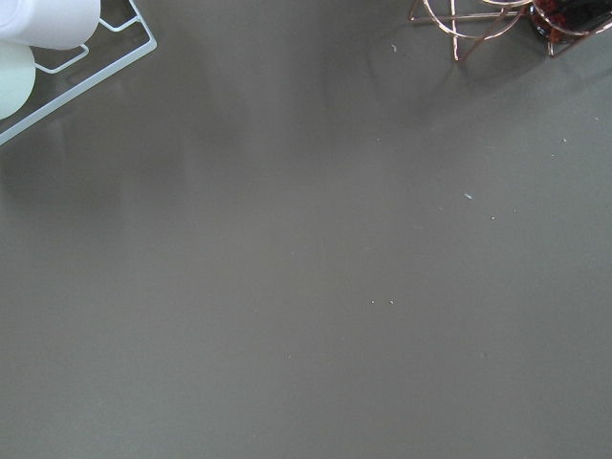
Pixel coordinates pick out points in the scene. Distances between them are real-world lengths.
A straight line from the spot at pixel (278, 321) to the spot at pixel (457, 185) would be 21 cm long.
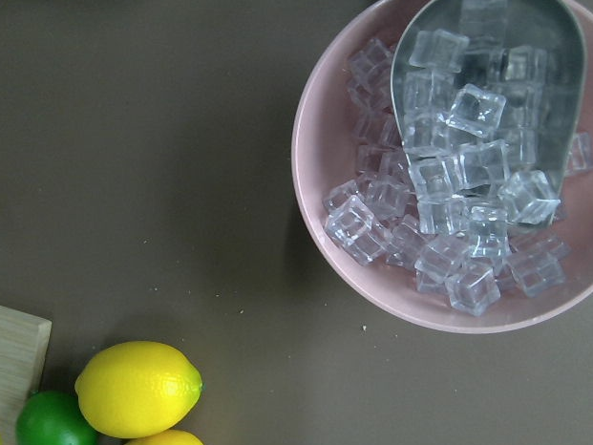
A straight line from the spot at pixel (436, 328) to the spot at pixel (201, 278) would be 20 cm long.
